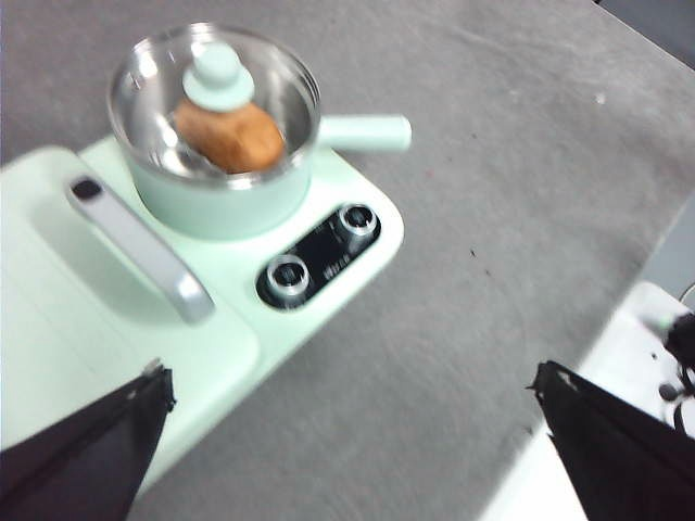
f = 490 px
The orange-brown potato at (230, 135) sits on which side of the fingers, left or right?

It's left for the orange-brown potato at (230, 135).

Up or down in the image to point at the orange-brown potato at (230, 135)?

Camera frame says up.

Looking at the image, is the small steamer at (216, 195) situated on the gripper's left or right?

Left for the small steamer at (216, 195).

Quick check: fingertips to the orange-brown potato at (230, 135), along the approach axis, how far in centimeters?

The orange-brown potato at (230, 135): 28 cm.

What's the approach-axis offset to the small steamer at (216, 195) from the fingertips in centimeters?

25 cm or so.

